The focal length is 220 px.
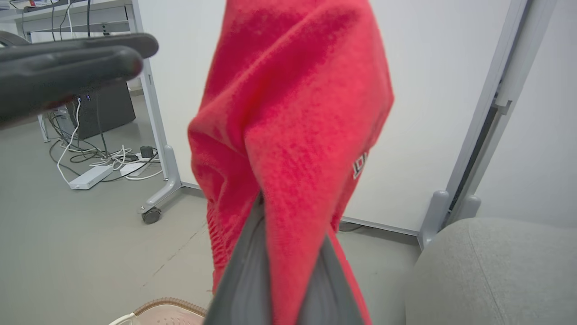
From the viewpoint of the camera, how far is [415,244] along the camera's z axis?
74.4 cm

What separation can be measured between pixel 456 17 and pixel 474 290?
518 millimetres

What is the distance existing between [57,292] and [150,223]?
30.7 centimetres

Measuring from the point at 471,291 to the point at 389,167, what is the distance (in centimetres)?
39.4

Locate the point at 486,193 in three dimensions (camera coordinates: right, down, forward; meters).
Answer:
(0.545, 0.088, 0.580)

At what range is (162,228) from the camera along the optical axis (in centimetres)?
79.7

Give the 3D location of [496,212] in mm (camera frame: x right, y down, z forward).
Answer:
(587, 144, 593)

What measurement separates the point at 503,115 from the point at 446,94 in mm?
140

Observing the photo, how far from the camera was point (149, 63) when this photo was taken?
73.1 centimetres

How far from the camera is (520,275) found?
257 millimetres

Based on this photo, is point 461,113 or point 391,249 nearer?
point 461,113

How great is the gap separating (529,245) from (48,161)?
2.011 meters

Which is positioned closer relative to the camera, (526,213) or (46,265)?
(526,213)

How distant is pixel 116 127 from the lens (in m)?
1.837

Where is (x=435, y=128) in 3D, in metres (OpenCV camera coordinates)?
(0.379, -0.084, 0.552)

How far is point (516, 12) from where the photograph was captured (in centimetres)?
41.1

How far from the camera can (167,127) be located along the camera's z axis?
83.2cm

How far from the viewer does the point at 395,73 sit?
52.9 centimetres

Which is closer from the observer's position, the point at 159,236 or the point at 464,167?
the point at 464,167

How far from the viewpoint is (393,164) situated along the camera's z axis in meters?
0.625

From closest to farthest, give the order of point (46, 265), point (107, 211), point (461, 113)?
point (461, 113), point (46, 265), point (107, 211)

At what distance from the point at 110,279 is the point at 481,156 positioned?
3.502 feet

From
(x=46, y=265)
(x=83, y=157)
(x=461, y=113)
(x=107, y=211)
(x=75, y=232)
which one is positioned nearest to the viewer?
(x=461, y=113)
